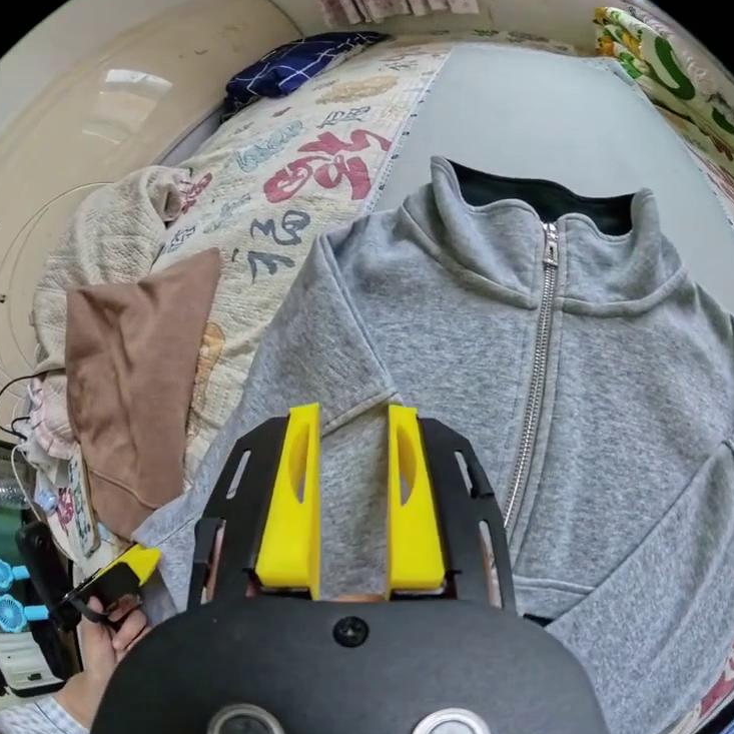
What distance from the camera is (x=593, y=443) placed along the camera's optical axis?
18.4cm

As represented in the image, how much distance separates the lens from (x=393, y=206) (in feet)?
1.13

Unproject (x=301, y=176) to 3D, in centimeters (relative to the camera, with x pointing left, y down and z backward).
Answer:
(11.4, -35.9, -46.2)

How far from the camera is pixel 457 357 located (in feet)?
0.80

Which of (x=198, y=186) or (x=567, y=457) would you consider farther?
(x=198, y=186)

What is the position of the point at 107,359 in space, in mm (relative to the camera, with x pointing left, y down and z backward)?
(512, -37, -417)

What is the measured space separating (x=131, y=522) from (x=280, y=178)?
66.4 cm

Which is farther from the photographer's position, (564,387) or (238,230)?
(238,230)

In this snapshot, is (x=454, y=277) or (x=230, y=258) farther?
(x=230, y=258)

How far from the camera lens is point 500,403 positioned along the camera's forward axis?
8.59 inches

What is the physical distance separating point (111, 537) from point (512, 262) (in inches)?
28.62

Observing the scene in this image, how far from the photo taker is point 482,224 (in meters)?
0.27

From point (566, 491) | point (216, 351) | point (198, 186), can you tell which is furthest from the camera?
point (198, 186)

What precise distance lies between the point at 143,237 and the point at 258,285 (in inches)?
16.38

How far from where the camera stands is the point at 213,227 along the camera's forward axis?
0.49 meters

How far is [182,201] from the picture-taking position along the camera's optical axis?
0.61 m

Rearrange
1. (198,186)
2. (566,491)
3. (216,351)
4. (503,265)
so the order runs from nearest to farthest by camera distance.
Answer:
1. (566,491)
2. (503,265)
3. (216,351)
4. (198,186)

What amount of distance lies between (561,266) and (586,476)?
191mm

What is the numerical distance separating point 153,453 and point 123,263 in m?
0.50

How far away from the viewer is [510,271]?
0.813ft

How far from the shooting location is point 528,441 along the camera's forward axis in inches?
7.96

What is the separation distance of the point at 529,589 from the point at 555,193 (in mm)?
404

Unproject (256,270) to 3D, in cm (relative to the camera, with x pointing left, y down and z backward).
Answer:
(17.2, -15.8, -42.1)
